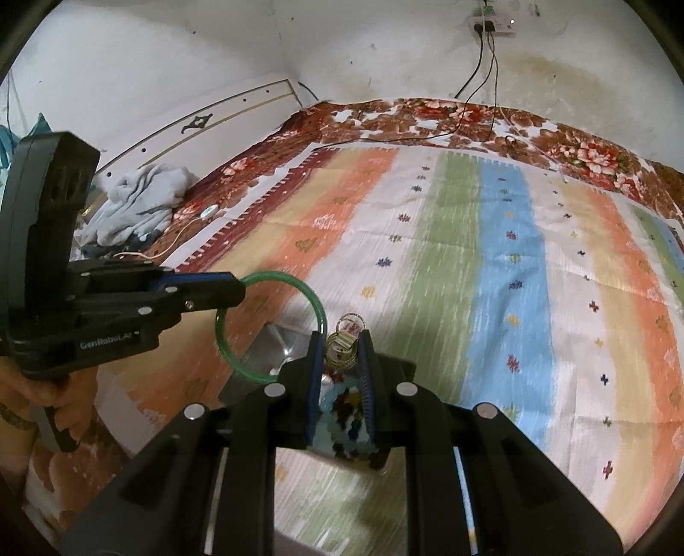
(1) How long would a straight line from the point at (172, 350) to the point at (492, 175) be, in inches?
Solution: 28.1 inches
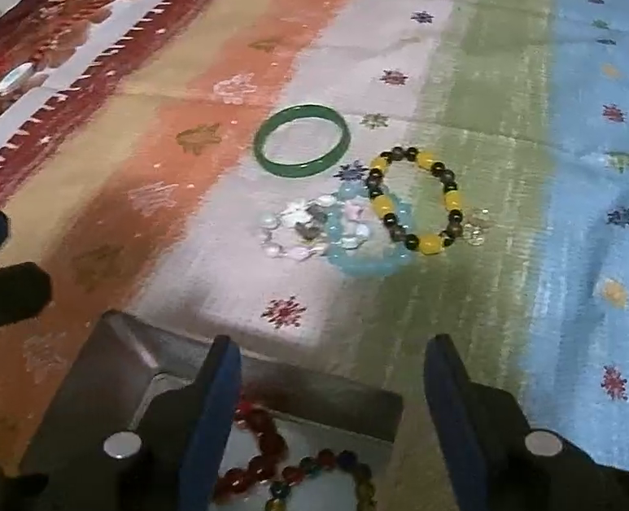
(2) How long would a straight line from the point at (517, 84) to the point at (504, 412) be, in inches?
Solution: 14.4 inches
